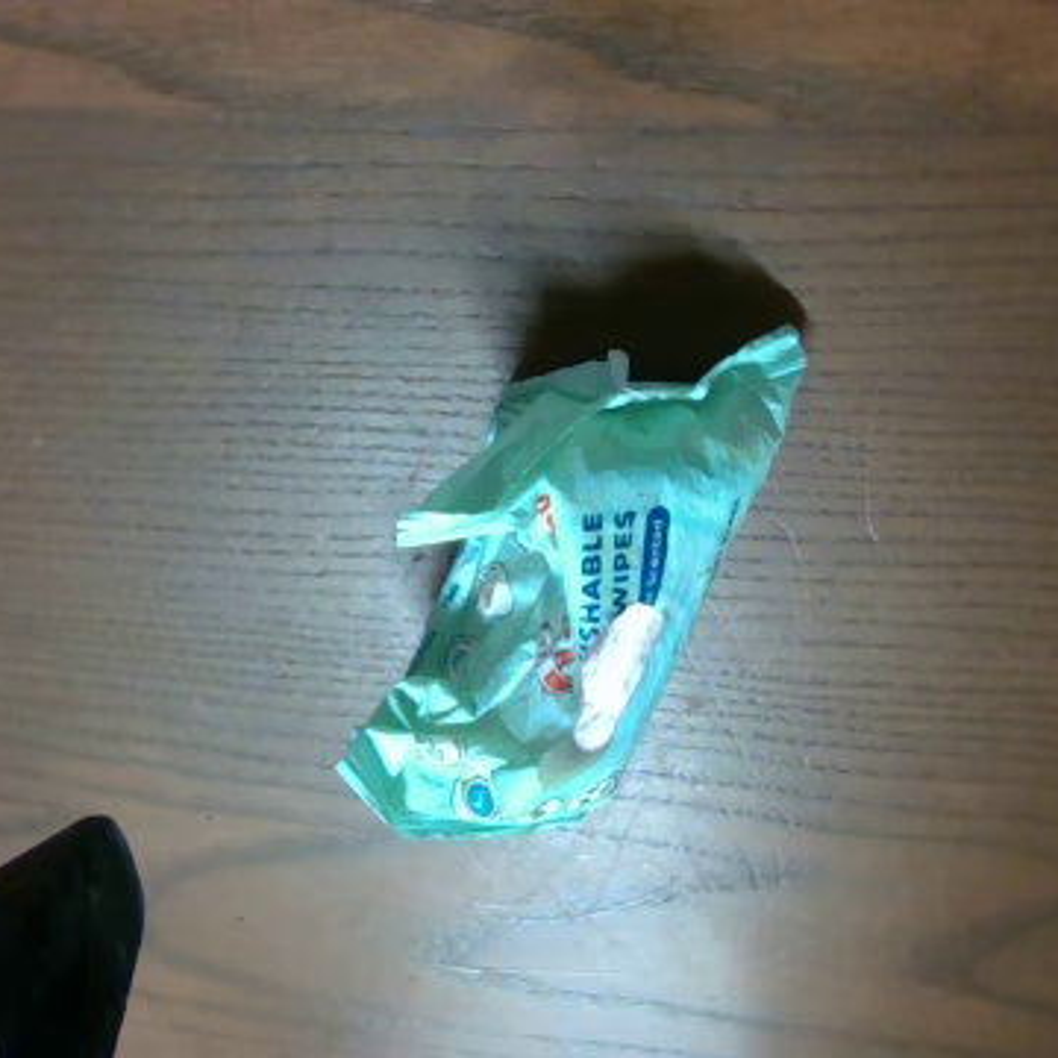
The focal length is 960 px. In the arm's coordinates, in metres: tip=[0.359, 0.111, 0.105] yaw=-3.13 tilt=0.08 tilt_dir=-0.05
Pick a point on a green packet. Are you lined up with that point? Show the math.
Green packet: at (601, 498)
Spot straight below the gripper: (623, 561)
Gap right in the image ≈ -0.004 m
Gap up in the image ≈ 0.010 m
Image right, in the arm's axes = (cos(yaw), sin(yaw)) = (cos(-3.13), sin(-3.13)) = (-1.000, -0.012)
Image up, in the arm's axes = (-sin(yaw), cos(yaw)) = (0.012, -1.000)
Move = gap right × image right + gap up × image up = -0.004 × (-1.000, -0.012) + 0.010 × (0.012, -1.000) = (0.004, -0.010) m
New position = tip + move = (0.359, 0.111) + (0.004, -0.010) = (0.363, 0.101) m
Distance to move = √(0.004² + (-0.010)²) = 0.011 m
Lined up (within 0.02 m)? 0.011 < 0.02, so yes
